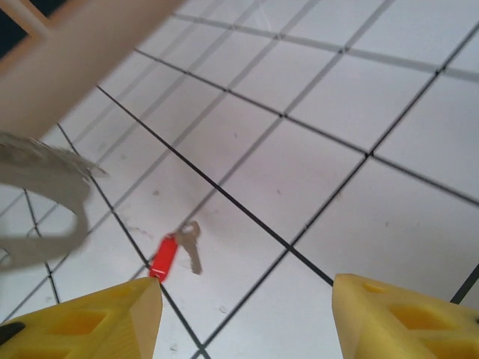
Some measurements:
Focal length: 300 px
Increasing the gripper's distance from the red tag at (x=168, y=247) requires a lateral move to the right.
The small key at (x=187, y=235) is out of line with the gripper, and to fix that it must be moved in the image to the right.
